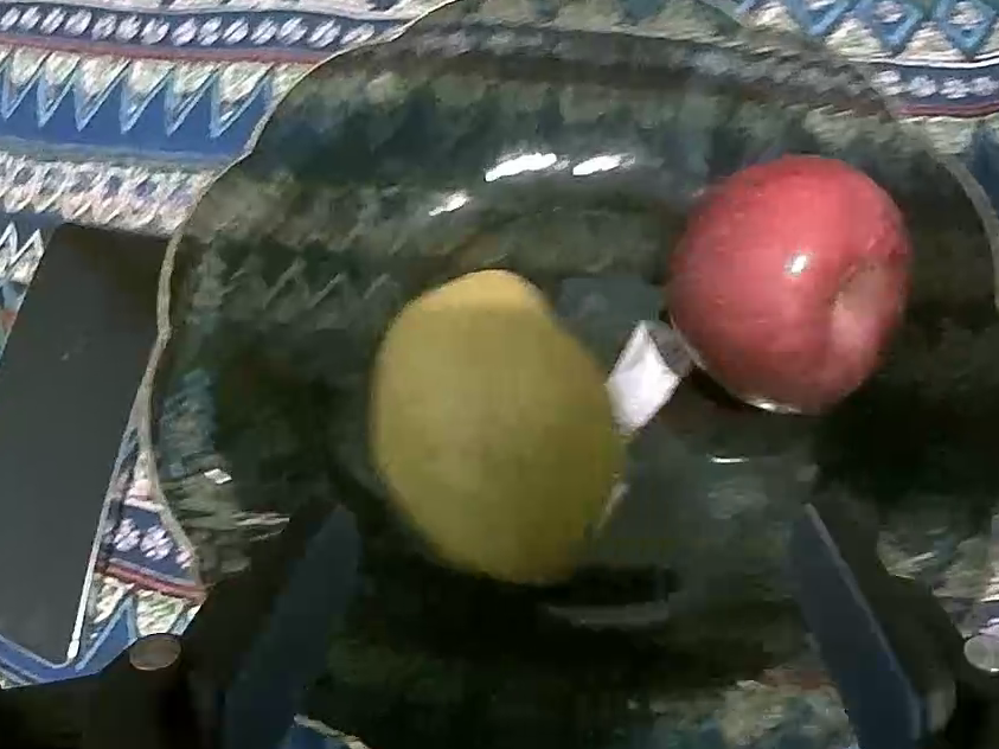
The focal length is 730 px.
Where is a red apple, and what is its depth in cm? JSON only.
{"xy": [787, 287], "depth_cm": 17.2}
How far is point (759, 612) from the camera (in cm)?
19.3
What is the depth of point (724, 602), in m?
0.196
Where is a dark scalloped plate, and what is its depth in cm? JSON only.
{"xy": [544, 136], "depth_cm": 24.1}
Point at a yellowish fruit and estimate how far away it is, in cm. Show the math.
Position in the image: (498, 447)
Edges: (399, 313), (586, 546)
Span in the image = √((586 − 399)² + (546 − 313)²) = 299 px
True span ≈ 7.4 cm
Depth = focal length × true span / span in the image = 730 × 7.4 / 299 = 18.1 cm
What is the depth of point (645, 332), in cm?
22.0
